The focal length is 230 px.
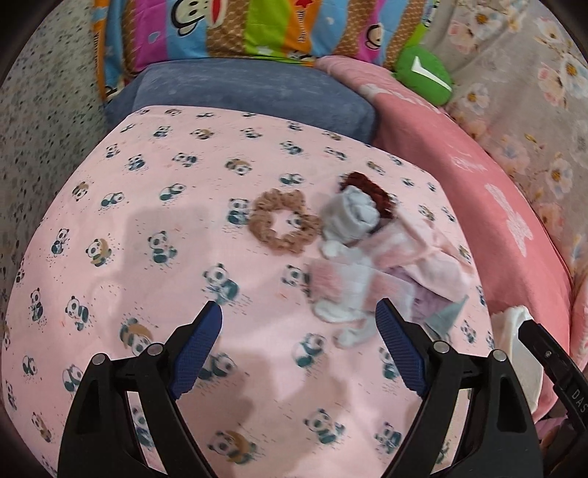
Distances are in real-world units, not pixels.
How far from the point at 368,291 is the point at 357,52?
1.041 meters

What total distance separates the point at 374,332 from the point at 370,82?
0.796 meters

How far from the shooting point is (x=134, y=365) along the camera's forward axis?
6.1cm

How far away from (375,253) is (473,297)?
0.688 feet

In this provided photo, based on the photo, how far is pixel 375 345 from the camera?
18.8 centimetres

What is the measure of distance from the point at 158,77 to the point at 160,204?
0.483m

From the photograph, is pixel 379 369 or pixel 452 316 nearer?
pixel 379 369

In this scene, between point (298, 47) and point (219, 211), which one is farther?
point (298, 47)

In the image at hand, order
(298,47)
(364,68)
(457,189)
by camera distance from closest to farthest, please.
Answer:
(457,189)
(298,47)
(364,68)

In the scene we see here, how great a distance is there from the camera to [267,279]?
198 millimetres

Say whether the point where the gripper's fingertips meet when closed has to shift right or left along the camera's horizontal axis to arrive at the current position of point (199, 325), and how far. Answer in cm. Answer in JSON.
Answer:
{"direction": "left", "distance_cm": 4.5}

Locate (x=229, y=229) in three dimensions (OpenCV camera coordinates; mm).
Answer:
(-69, -11, 214)

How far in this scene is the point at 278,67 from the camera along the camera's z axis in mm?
626

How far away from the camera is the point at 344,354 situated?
0.177m

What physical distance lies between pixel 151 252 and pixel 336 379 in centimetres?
19.9

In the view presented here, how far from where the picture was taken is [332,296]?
18.7 cm

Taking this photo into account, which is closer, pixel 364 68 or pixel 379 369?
pixel 379 369

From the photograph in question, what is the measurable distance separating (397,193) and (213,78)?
1.654 ft

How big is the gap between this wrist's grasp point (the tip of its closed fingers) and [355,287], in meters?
0.080

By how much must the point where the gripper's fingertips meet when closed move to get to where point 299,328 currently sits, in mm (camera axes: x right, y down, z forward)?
(1, 39, 51)

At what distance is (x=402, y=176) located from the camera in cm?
37.0

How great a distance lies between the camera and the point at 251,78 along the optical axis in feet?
1.640

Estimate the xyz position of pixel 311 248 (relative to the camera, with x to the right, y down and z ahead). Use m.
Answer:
(0.012, 0.007, 0.229)

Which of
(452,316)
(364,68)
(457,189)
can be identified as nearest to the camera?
(452,316)

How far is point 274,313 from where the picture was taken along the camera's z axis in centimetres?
18.3

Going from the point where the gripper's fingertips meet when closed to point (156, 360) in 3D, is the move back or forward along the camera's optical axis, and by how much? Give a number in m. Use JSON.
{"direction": "back", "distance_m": 0.068}

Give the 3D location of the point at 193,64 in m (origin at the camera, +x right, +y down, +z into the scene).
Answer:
(-0.322, -0.537, 0.476)
